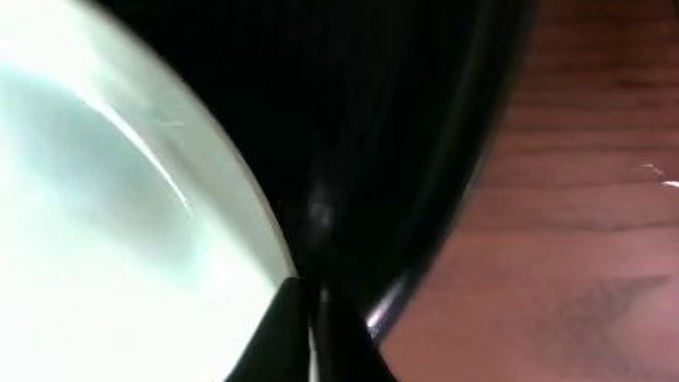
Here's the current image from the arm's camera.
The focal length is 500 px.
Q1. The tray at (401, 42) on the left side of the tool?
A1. No.

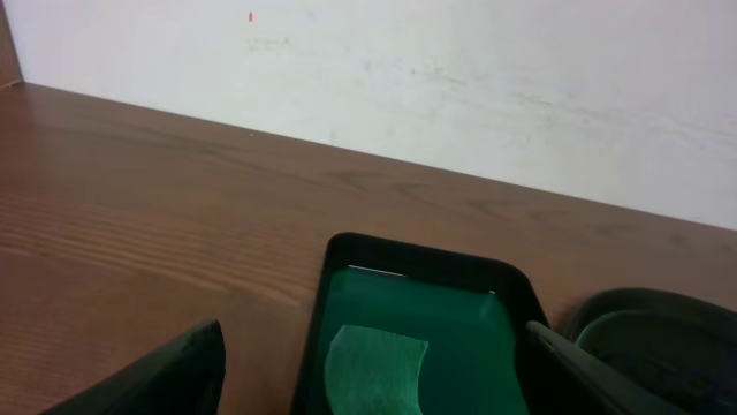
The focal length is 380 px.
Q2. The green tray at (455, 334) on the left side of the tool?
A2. No.

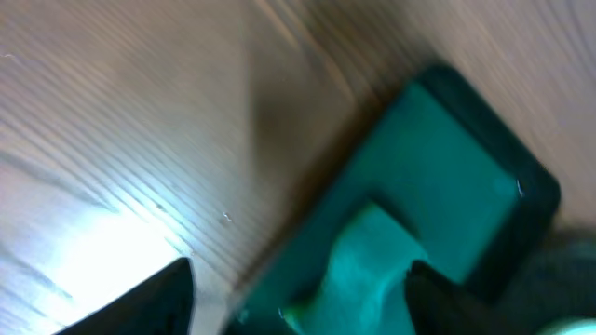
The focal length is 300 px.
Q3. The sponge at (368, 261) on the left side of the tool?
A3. No.

